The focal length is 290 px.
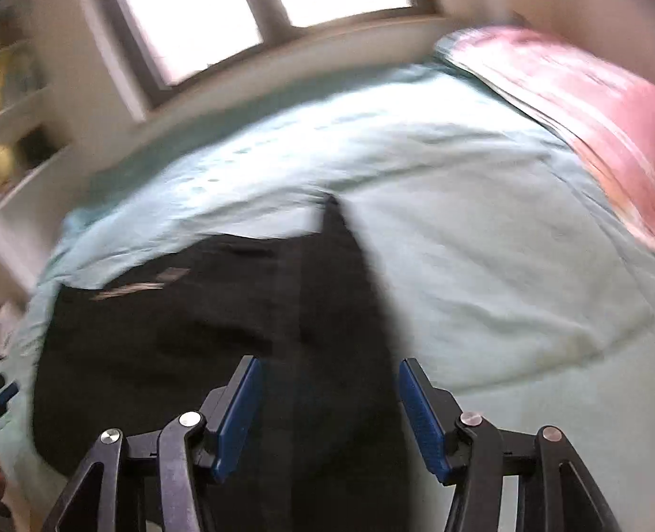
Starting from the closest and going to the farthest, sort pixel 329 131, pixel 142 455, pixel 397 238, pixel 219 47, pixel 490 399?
pixel 142 455 < pixel 490 399 < pixel 397 238 < pixel 329 131 < pixel 219 47

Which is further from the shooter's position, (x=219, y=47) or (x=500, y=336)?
(x=219, y=47)

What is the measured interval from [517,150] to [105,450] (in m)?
0.605

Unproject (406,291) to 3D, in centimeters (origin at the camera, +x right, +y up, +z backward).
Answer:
(8.3, -2.6, -30.1)

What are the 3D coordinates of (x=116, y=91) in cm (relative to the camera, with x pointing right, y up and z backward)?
(-95.3, 82.2, -90.9)

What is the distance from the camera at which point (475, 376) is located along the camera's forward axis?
20.6 centimetres

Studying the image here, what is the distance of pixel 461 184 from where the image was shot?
1.357 feet

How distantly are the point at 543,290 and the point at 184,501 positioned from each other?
0.322 meters

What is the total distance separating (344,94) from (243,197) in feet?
1.960

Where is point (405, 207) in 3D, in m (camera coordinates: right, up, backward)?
(0.114, 0.086, -0.417)

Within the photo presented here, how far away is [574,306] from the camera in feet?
0.692

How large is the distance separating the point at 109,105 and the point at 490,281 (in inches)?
62.02

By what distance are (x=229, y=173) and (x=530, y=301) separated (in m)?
0.729

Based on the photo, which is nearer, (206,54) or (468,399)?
(468,399)

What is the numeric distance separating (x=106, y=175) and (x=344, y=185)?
1.359 metres

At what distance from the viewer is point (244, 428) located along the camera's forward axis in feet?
0.283

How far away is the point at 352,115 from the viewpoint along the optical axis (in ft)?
2.483

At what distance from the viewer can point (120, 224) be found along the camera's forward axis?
2.669ft

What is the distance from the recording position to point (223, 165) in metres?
0.788

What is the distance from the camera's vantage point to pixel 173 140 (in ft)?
3.517

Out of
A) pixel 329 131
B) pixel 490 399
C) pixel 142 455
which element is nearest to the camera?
pixel 142 455

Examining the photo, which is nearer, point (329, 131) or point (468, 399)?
point (468, 399)

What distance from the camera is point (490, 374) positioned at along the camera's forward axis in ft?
0.663
